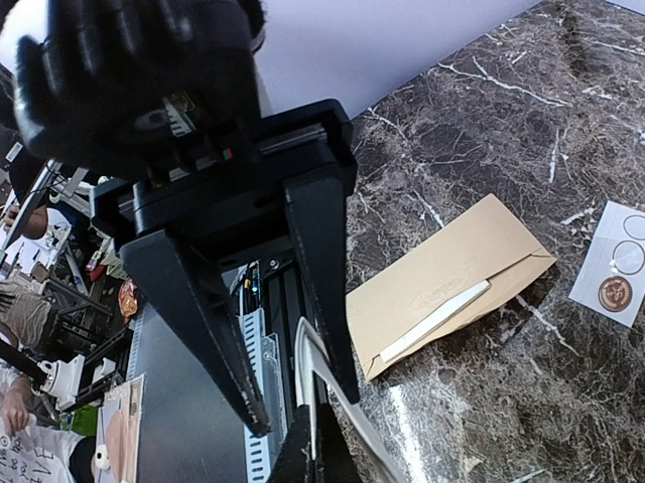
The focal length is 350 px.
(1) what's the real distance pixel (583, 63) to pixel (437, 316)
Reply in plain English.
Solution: Measured in 3D, the distance from pixel (583, 63) to pixel (437, 316) is 16.6 in.
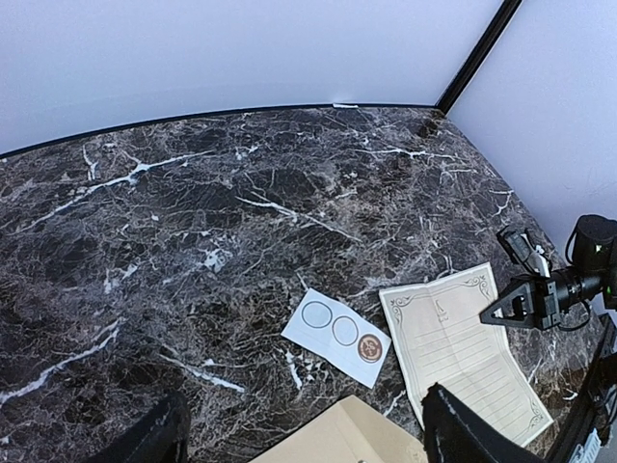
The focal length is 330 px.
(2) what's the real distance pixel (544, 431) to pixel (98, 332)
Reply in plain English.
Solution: Measured in 3D, the distance from pixel (544, 431) to pixel (98, 332) is 23.1 in.
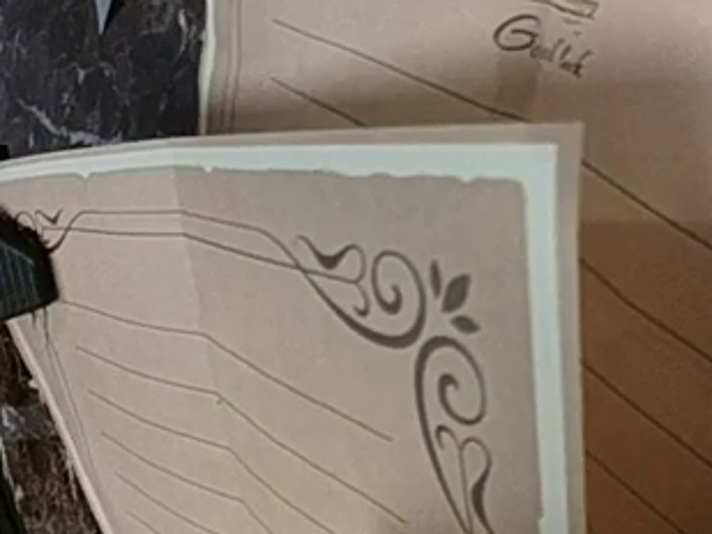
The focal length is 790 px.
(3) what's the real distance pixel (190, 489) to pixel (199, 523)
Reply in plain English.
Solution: Measured in 3D, the distance from pixel (190, 489) to pixel (199, 523) is 0.4 in.
